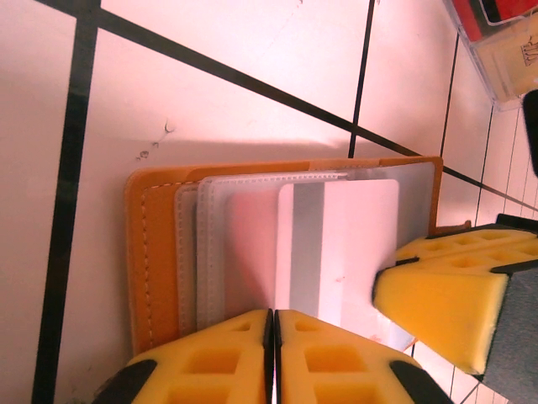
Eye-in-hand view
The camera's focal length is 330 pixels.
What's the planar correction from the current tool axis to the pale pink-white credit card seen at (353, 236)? 1.1 inches to the right, 0.5 inches up
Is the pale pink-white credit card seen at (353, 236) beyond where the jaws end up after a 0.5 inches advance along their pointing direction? yes
